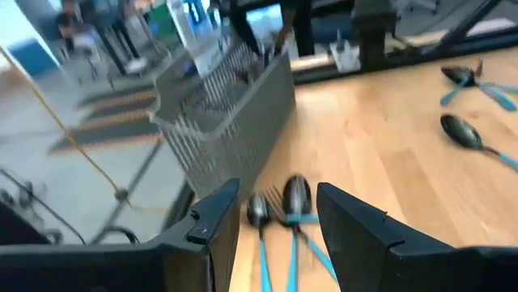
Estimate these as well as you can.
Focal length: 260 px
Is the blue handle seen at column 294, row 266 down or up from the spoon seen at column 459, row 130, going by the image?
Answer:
down
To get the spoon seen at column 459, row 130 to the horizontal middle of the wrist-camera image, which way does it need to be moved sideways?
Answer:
left
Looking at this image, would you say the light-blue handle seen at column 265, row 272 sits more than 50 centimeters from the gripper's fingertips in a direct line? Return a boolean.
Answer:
false
